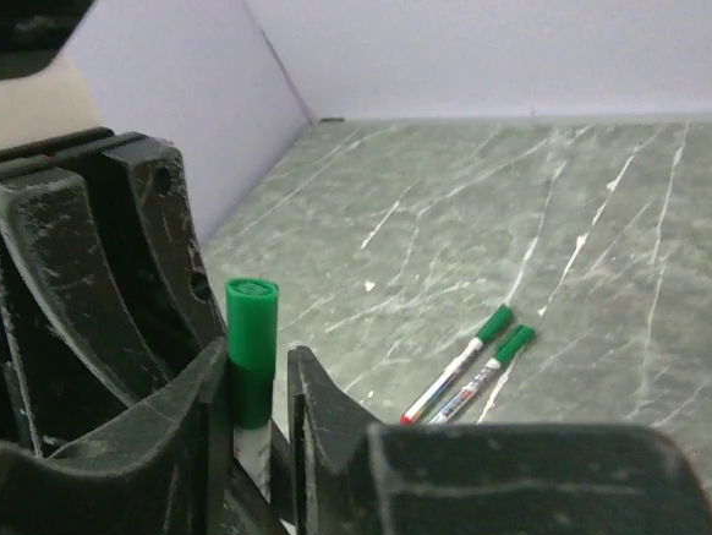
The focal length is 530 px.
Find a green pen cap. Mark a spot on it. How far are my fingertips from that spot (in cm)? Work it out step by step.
Where the fingertips would meet: at (261, 358), depth ~ 14.9 cm
Green pen cap: at (252, 337), depth ~ 12.4 cm
Forward = object depth - fingertip depth = 12.4 - 14.9 = -2.5 cm
Right of the fingertips ~ -0.1 cm
Down from the fingertips ~ -0.8 cm
Distance = sqrt(forward**2 + right**2 + down**2) = sqrt((-2.5)**2 + (-0.1)**2 + (-0.8)**2) = 2.6 cm
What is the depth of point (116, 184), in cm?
14.2
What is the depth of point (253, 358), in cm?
12.7
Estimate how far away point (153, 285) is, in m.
0.149
